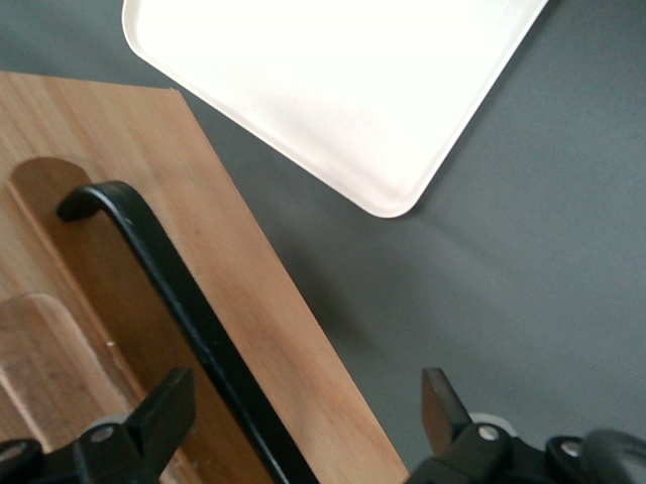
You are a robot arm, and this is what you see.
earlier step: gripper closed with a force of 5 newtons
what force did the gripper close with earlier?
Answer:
it closed with a force of 5 newtons.
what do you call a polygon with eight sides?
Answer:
an octagon
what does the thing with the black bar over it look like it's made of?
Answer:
wood
Measure how far the handle @ (182, 312) and the point at (520, 256) are from each other.
Answer:
29.9 centimeters
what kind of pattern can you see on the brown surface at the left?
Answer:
wood grain streaks
Distance from camera to the point at (520, 256): does it exceed 72 centimeters? (Y/N)
Answer:
N
What's the depth of the handle @ (182, 312) in this frame?
Answer:
14.3 centimeters
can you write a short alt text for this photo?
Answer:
a gripper's view of a wooden piece with a black bar and a white, round-cornered object on a grey surface.
